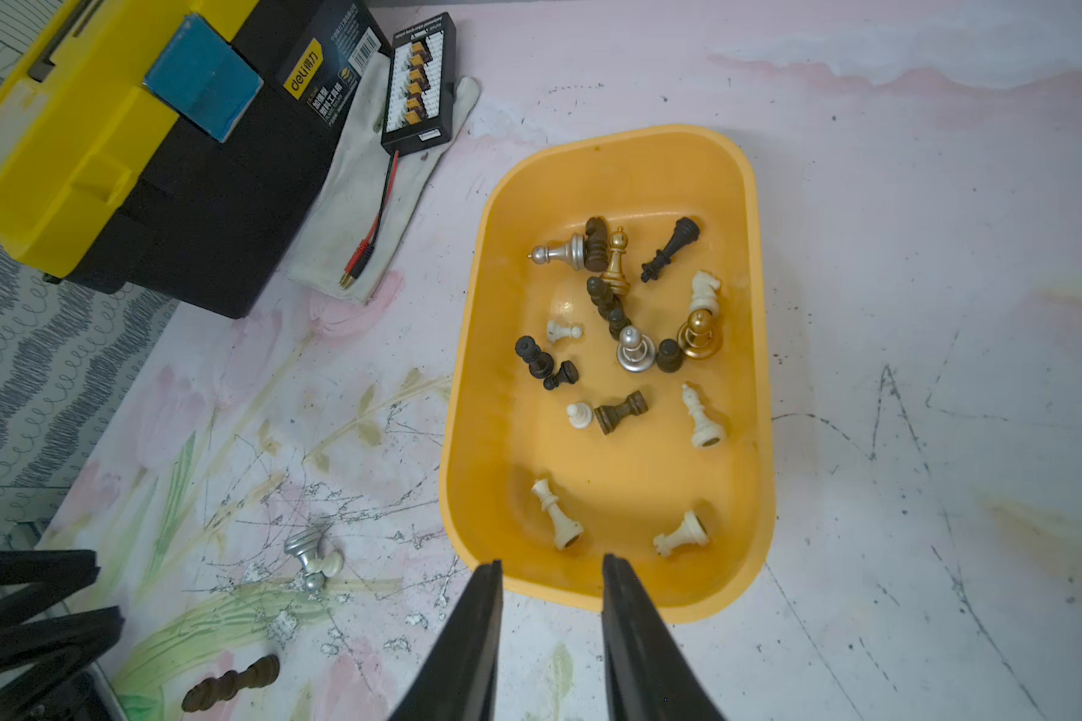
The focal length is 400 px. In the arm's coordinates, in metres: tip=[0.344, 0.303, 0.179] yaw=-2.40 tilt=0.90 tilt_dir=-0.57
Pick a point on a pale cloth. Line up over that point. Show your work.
Pale cloth: at (369, 206)
Going straight down, the gripper lands at: (631, 552)
Offset right in the picture ≈ -0.230 m
Offset up in the picture ≈ 0.282 m
Picture right, in the arm's axes = (cos(yaw), sin(yaw)) = (cos(-2.40), sin(-2.40)) = (-0.737, -0.675)
Picture up, in the arm's axes = (-sin(yaw), cos(yaw)) = (0.675, -0.737)
Move = offset right · picture right + offset up · picture up = -0.230 · (-0.737, -0.675) + 0.282 · (0.675, -0.737) = (0.360, -0.053) m
New position = tip + move = (0.344, 0.303) + (0.360, -0.053) = (0.704, 0.250) m
Distance to move = √(0.360² + (-0.053)²) = 0.364 m
Already lined up (within 0.02 m)? 0.364 ≥ 0.02, so no
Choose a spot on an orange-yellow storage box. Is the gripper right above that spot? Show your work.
Orange-yellow storage box: at (631, 181)
Going straight down, the gripper lands at: (631, 552)
Offset right in the picture ≈ 0.020 m
Offset up in the picture ≈ 0.216 m
Picture right, in the arm's axes = (cos(yaw), sin(yaw)) = (cos(-2.40), sin(-2.40)) = (-0.737, -0.675)
Picture up, in the arm's axes = (-sin(yaw), cos(yaw)) = (0.675, -0.737)
Move = offset right · picture right + offset up · picture up = 0.020 · (-0.737, -0.675) + 0.216 · (0.675, -0.737) = (0.131, -0.173) m
New position = tip + move = (0.344, 0.303) + (0.131, -0.173) = (0.475, 0.130) m
Distance to move = √(0.131² + (-0.173)²) = 0.217 m
Lined up (within 0.02 m)? 0.217 ≥ 0.02, so no
